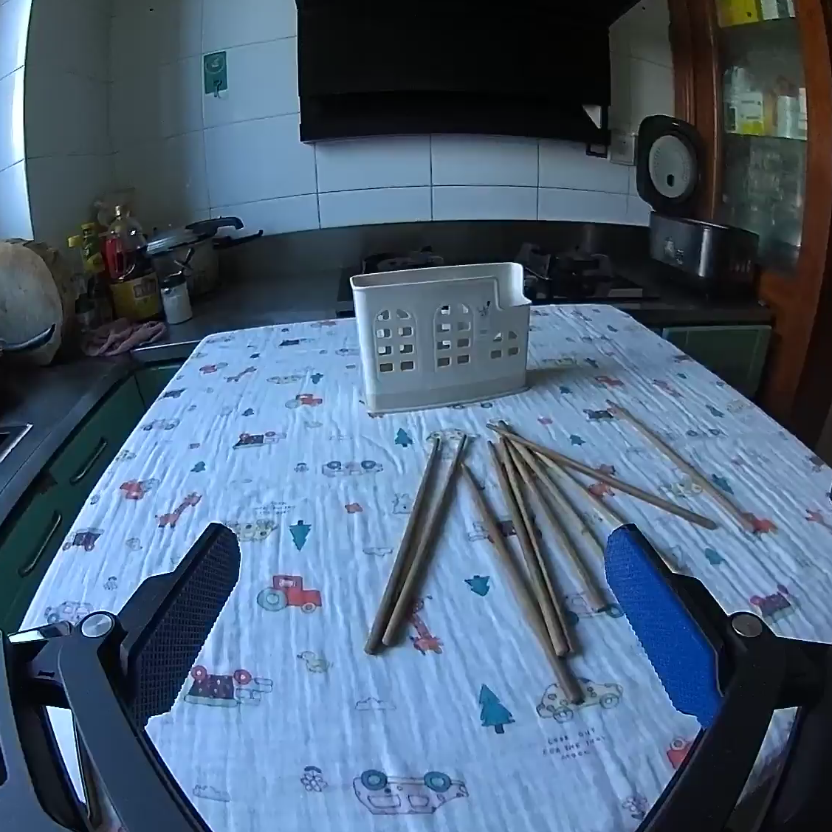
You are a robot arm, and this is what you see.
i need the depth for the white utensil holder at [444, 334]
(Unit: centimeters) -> roughly 48.0 cm
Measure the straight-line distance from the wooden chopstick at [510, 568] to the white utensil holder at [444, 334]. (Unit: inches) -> roughly 10.3 in
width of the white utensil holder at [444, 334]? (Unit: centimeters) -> roughly 19.0 cm
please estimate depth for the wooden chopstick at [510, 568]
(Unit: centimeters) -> roughly 30.1 cm
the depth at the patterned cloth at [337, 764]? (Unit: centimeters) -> roughly 18.1 cm
